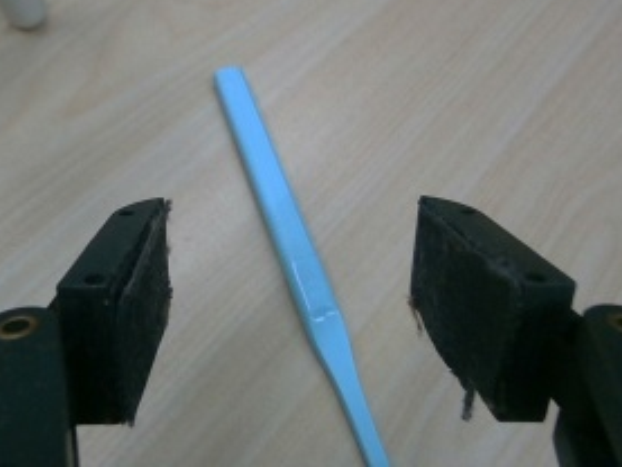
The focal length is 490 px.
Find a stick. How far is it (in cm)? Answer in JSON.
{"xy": [279, 203], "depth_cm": 17.2}
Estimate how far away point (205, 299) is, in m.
0.159
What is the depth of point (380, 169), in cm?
18.4
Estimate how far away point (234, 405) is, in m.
0.146
